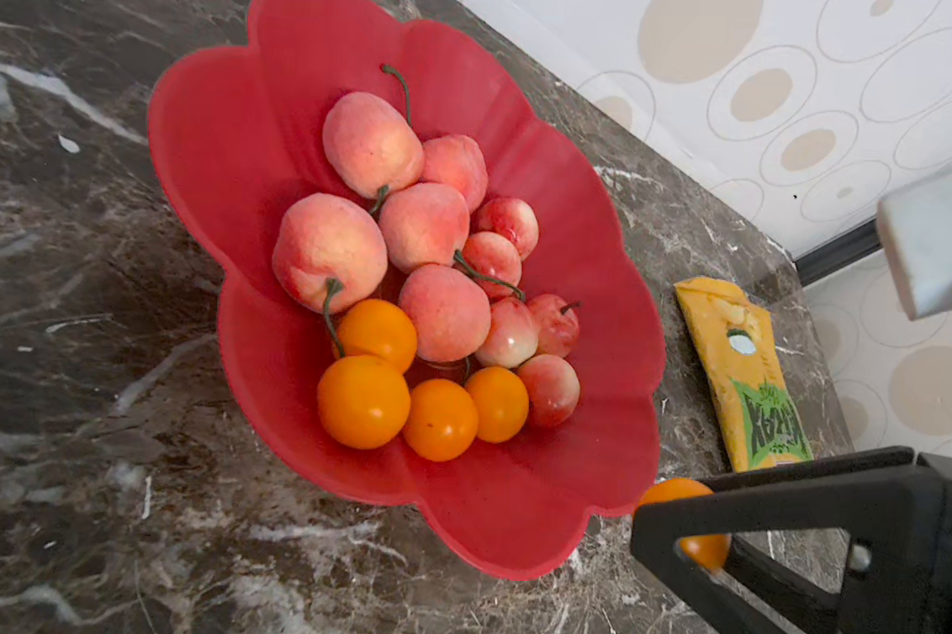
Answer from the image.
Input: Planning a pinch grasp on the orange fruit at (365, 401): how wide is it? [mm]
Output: The physical width of the orange fruit at (365, 401) comes out to 32 millimetres.
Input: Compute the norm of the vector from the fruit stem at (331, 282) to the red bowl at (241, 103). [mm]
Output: The red bowl at (241, 103) lies at a distance from the fruit stem at (331, 282) of about 65 millimetres.
